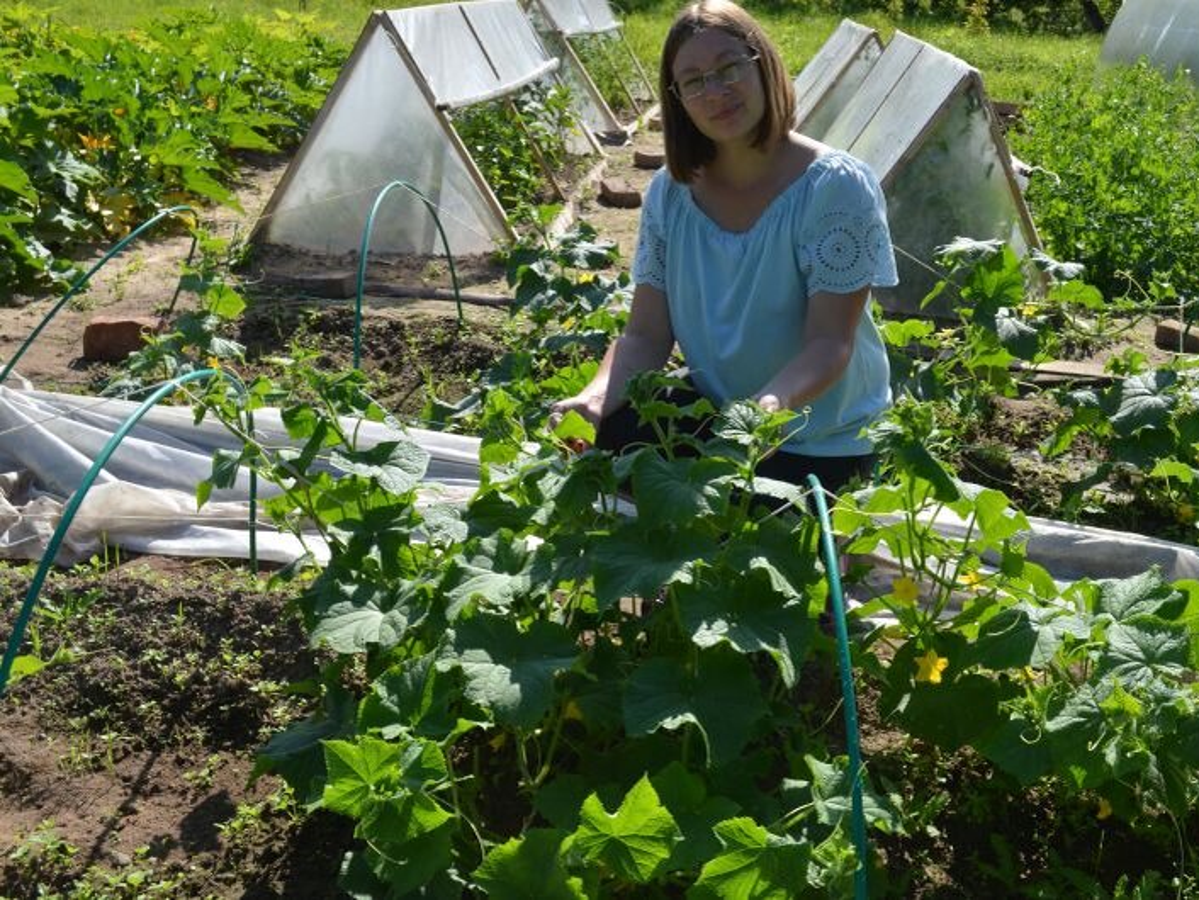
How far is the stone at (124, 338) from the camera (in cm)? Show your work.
Edge pixels: (84, 328), (157, 328)
Actual span ≈ 25.6 cm
Apparent span = 157 - 84 = 73 px
Focal length ≈ 1470 px
Distance = focal length × actual span / apparent span = 1470 × 25.6 / 73 = 515.5 cm
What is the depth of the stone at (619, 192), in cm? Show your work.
Edge pixels: (598, 193), (641, 200)
Actual span ≈ 23.4 cm
Apparent span = √((641 - 598)² + (200 - 193)²) = 44 px
Distance = focal length × actual span / apparent span = 1470 × 23.4 / 44 = 781.8 cm
